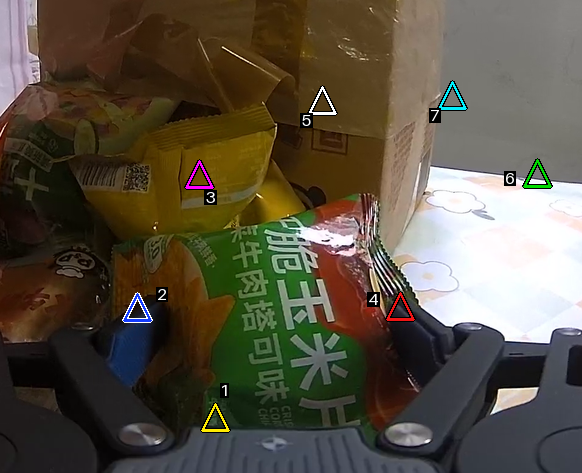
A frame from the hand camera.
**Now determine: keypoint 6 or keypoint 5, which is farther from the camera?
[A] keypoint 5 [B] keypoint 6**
[B] keypoint 6

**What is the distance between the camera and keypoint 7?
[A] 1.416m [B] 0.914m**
[A] 1.416m

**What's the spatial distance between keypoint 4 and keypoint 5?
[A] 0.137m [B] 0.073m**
[A] 0.137m

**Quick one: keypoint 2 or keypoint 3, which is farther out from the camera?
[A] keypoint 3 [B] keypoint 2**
[A] keypoint 3

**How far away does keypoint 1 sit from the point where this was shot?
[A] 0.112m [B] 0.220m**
[A] 0.112m

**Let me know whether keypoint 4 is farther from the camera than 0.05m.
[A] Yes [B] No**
[A] Yes

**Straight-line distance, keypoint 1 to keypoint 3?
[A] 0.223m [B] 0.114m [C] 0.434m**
[B] 0.114m

